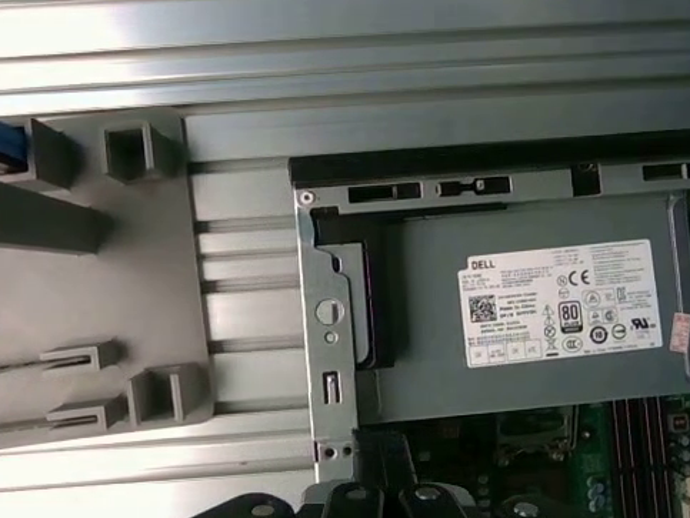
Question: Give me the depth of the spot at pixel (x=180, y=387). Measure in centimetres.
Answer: 33.0 centimetres

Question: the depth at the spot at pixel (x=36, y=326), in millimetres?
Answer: 361 millimetres

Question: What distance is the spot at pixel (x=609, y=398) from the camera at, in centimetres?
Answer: 22.0 centimetres

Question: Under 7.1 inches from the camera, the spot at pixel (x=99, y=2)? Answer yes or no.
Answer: no

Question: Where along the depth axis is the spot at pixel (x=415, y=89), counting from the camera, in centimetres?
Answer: 37.7 centimetres

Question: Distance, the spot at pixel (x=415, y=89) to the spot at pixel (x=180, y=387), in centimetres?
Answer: 24.1 centimetres

